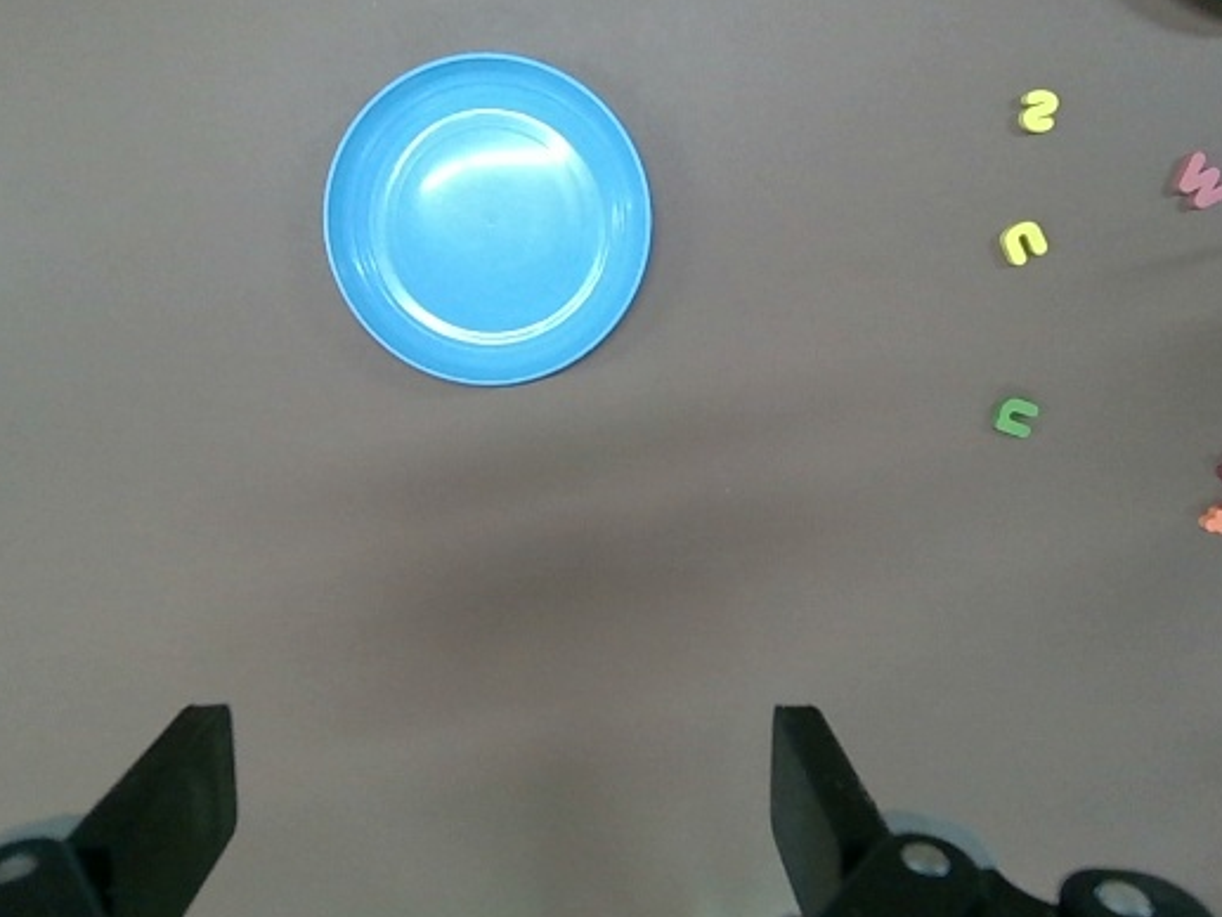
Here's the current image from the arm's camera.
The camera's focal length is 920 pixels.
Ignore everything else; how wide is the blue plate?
about 19.7 cm
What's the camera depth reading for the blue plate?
about 56.5 cm
